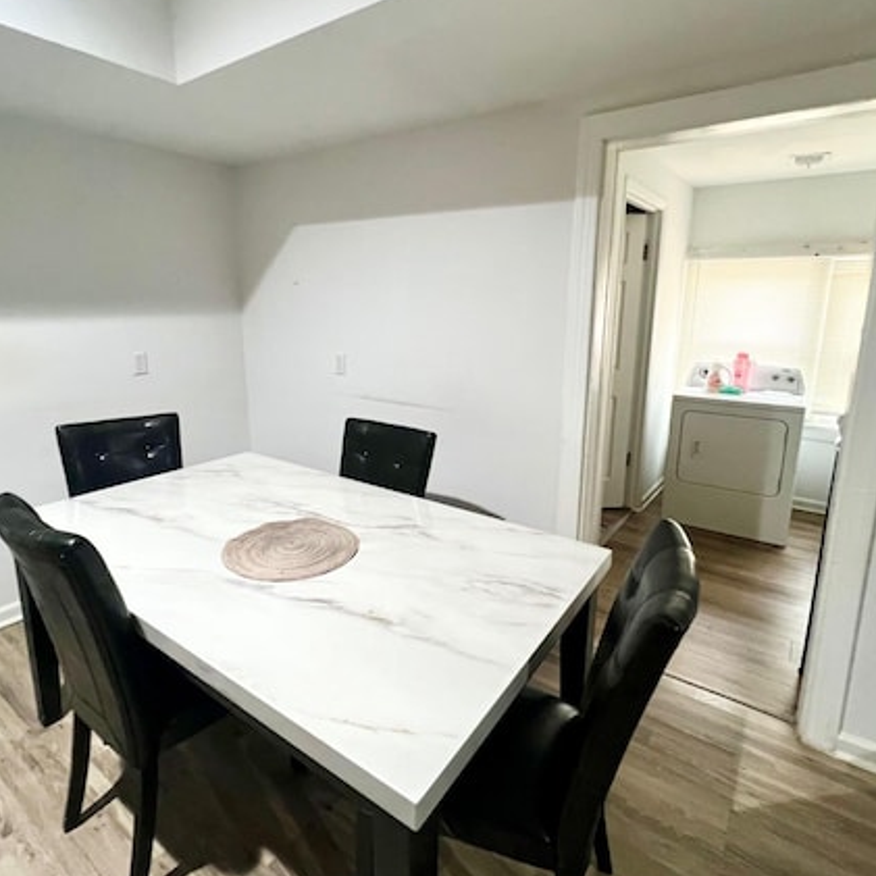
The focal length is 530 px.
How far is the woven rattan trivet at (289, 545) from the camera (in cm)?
143.2
